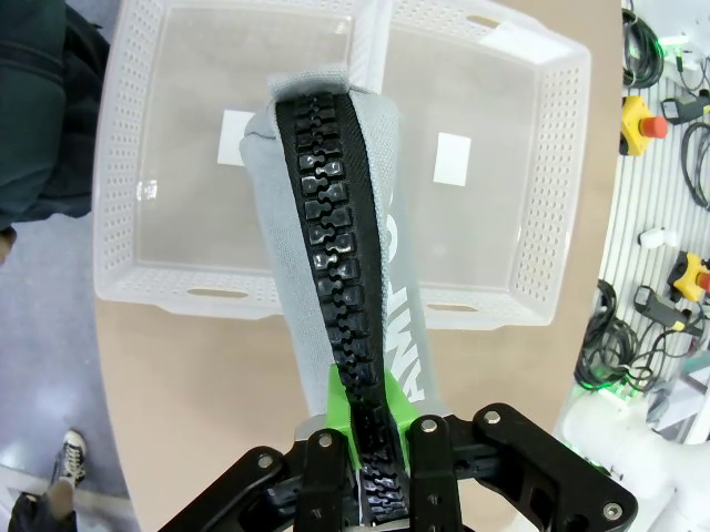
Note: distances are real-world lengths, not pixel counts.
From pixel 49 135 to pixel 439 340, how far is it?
49.2cm

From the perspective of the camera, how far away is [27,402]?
119.5cm

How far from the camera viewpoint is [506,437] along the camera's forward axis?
96mm

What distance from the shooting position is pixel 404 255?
187 mm

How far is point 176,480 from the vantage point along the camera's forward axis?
42.3cm

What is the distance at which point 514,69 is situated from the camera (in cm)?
37.5

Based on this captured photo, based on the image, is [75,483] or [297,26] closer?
[297,26]

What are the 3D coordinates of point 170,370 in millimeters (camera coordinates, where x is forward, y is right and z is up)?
(390, -199, -105)

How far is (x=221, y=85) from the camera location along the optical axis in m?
0.33

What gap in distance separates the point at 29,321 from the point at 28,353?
13.7cm

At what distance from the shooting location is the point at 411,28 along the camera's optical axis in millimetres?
344

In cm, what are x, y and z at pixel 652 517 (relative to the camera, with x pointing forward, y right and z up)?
(43.6, 48.3, -40.1)

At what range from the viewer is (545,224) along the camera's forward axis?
1.257 feet

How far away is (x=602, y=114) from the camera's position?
1.336ft

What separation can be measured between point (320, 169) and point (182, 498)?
1.637ft

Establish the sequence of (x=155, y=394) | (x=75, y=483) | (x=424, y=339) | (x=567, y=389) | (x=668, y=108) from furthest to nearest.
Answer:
1. (x=75, y=483)
2. (x=668, y=108)
3. (x=567, y=389)
4. (x=155, y=394)
5. (x=424, y=339)

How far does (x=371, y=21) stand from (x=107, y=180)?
250mm

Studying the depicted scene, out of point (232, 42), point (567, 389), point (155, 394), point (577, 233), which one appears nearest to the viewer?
point (232, 42)

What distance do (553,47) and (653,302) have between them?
0.55 m

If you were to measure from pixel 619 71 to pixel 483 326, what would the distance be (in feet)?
1.26

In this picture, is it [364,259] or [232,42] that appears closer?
[364,259]

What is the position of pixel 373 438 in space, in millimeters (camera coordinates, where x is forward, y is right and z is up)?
(123, 5, -54)
